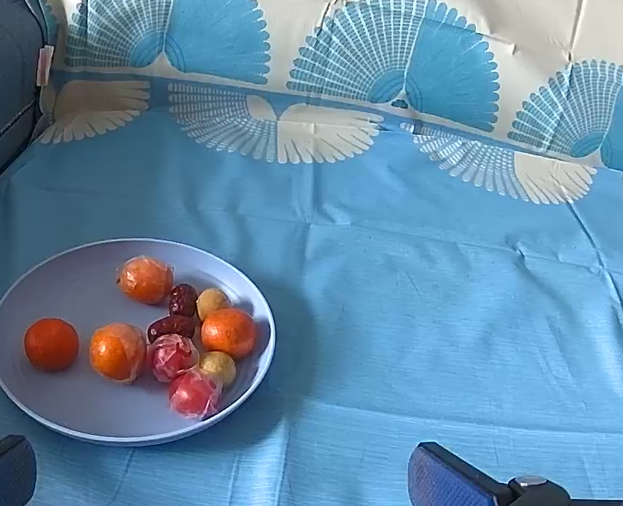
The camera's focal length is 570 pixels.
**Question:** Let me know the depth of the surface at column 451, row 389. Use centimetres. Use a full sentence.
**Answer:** The surface at column 451, row 389 has a depth from the camera of 39.8 centimetres.

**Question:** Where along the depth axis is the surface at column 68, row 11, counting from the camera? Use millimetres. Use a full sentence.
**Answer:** The surface at column 68, row 11 is at a depth of 645 millimetres.

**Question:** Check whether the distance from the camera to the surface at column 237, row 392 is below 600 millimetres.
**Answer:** yes

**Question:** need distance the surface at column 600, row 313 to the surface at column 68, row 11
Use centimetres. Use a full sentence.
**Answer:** The straight-line distance between the surface at column 600, row 313 and the surface at column 68, row 11 is 69.8 centimetres.

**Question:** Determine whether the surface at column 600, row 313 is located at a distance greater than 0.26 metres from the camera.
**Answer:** yes

